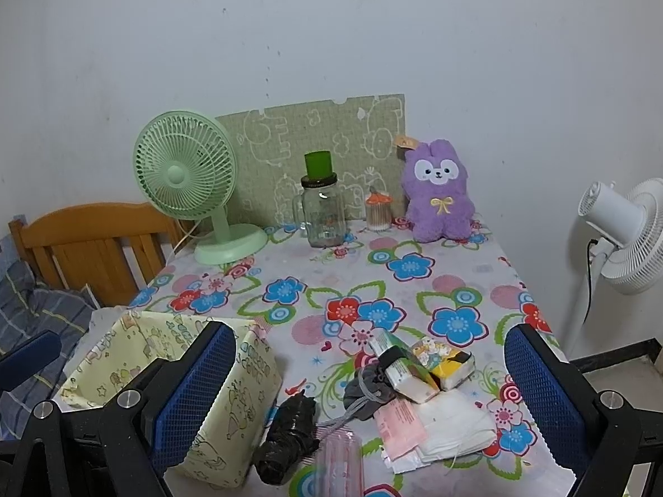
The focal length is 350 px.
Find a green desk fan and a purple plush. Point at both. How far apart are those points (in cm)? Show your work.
Green desk fan: pixel (183, 155), depth ~ 53.6 cm
Purple plush: pixel (442, 209), depth ~ 66.0 cm
Gap in the image plane ~ 47.8 cm
Depth gap = 66.0 - 53.6 = 12.4 cm
Total distance = sqrt(gap in the image plane**2 + depth gap**2) = sqrt(47.8**2 + 12.4**2) = 49.4 cm
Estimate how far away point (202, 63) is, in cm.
67.6
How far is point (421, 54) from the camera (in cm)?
67.2
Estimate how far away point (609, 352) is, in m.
1.039
